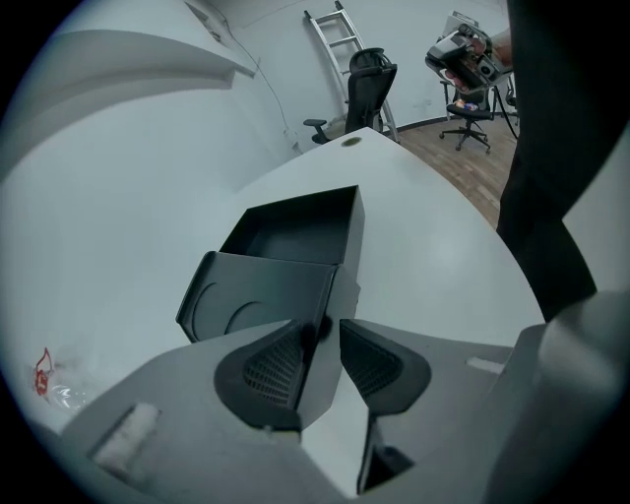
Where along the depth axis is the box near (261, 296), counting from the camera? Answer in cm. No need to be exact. 13
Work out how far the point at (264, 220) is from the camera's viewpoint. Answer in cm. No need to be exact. 29
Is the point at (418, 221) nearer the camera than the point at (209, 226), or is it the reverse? point at (418, 221)
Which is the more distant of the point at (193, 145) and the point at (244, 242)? point at (193, 145)
